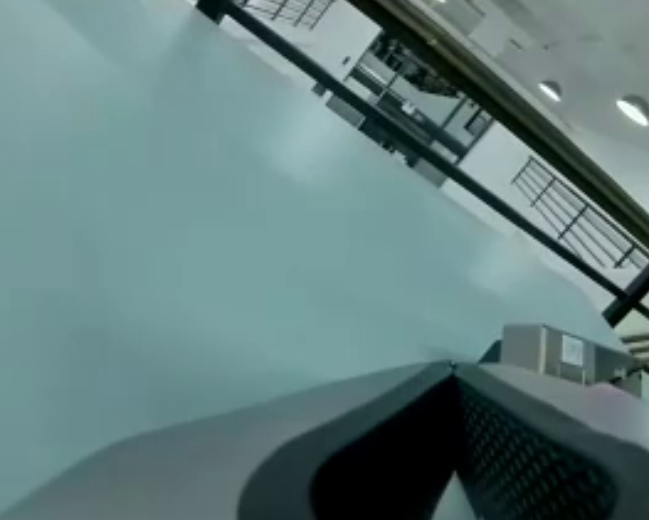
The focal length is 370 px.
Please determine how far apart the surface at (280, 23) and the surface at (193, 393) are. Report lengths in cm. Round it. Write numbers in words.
Six hundred thirty-three centimetres.

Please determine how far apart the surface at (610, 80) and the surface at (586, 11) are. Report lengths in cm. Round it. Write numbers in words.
One hundred thirty-seven centimetres.

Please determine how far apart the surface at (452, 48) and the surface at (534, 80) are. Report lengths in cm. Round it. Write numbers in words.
Six hundred ninety-five centimetres.

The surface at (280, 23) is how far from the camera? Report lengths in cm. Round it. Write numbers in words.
Five hundred twenty-nine centimetres.

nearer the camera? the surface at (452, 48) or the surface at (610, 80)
The surface at (452, 48).

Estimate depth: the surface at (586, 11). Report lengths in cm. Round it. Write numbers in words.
Three hundred twenty-eight centimetres.

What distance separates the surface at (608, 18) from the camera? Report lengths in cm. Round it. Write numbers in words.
Three hundred four centimetres.

